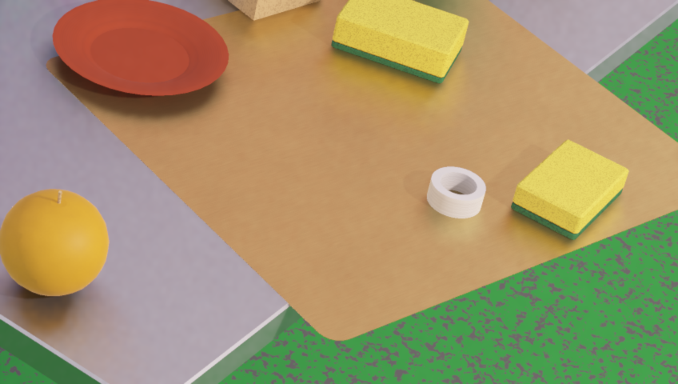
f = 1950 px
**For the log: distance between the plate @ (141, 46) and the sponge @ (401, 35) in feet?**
0.8

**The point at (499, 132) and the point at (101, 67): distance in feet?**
1.2

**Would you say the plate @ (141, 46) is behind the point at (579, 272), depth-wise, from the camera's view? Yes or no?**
No

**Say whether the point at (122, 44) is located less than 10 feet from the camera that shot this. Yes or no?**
Yes

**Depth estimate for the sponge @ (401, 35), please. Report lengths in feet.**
5.9

